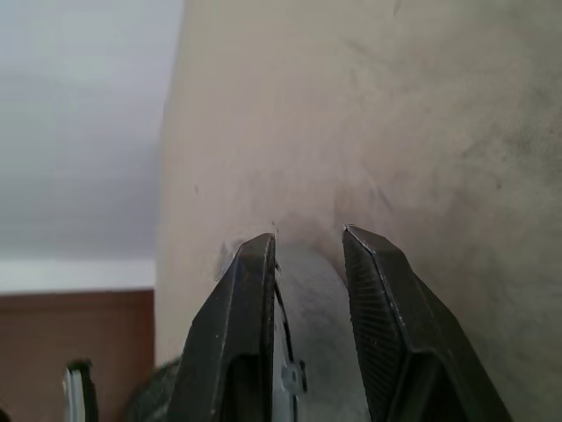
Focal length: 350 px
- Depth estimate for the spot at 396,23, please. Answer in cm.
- The camera is 10.6 cm from the spot at 396,23.
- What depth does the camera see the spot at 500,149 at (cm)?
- It's 7.8 cm away.
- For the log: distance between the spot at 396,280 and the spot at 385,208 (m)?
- About 0.044 m, straight-line.
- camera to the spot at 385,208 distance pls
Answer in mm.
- Estimated at 110 mm.
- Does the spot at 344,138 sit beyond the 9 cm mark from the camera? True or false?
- True.
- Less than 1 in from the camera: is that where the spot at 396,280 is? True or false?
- False.
